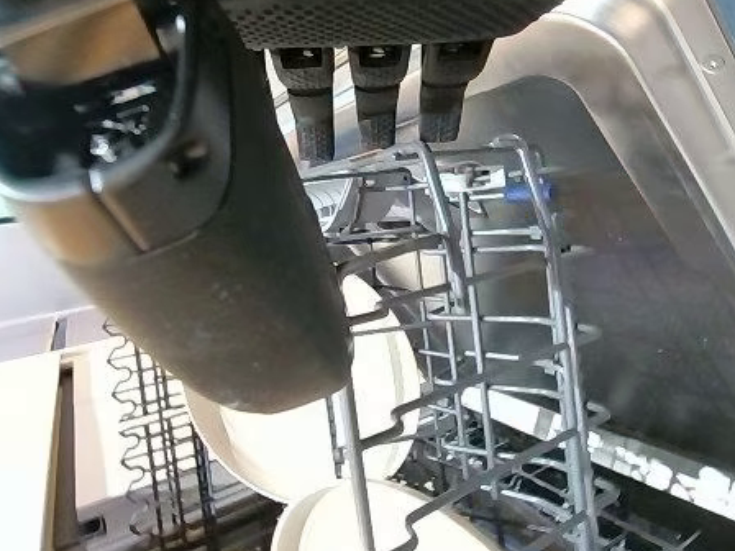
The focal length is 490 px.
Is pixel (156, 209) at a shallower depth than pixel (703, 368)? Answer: Yes
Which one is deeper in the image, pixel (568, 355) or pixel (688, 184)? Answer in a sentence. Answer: Pixel (568, 355) lies farther out.
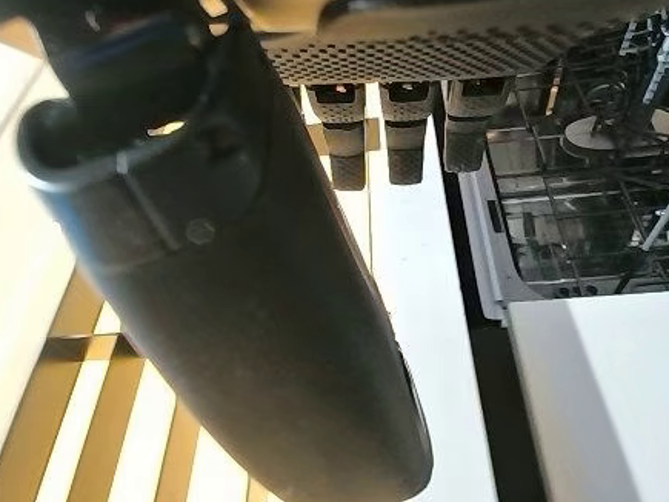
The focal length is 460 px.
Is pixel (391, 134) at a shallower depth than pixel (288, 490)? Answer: No
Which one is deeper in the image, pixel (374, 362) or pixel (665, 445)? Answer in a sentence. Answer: Pixel (665, 445) lies farther out.
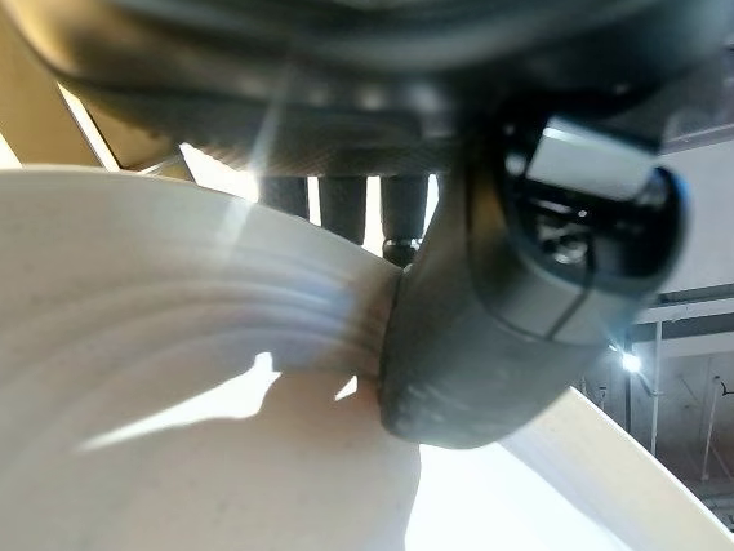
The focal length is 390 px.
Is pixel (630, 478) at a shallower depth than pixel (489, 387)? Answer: No
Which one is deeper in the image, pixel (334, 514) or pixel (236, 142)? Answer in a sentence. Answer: Pixel (334, 514) lies farther out.
